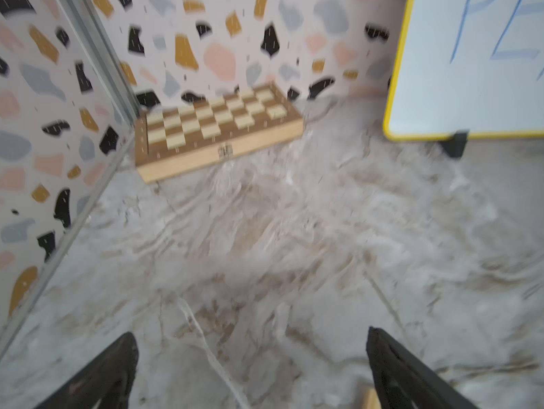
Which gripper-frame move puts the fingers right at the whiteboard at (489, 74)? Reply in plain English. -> 26.6 centimetres to the right, 10.0 centimetres up and 23.5 centimetres forward to reach the whiteboard.
